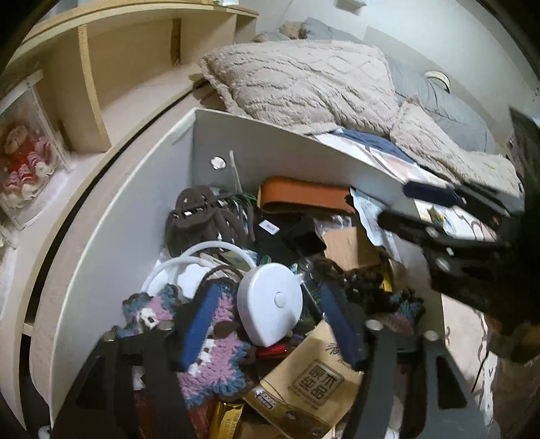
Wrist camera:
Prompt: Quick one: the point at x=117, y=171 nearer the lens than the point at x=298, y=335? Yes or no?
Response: no

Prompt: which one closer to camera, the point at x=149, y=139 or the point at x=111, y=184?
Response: point at x=111, y=184

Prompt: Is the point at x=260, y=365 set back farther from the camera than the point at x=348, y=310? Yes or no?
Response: yes

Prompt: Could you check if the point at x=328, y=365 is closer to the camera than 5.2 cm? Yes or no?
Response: no

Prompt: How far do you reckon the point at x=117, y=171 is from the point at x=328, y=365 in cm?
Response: 39.8

